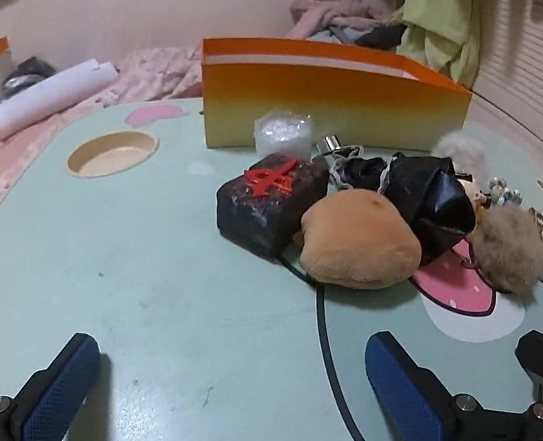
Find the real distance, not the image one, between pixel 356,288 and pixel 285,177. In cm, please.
6.4
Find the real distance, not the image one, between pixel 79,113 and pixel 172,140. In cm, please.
53.4
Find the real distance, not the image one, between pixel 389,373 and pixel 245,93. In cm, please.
18.6
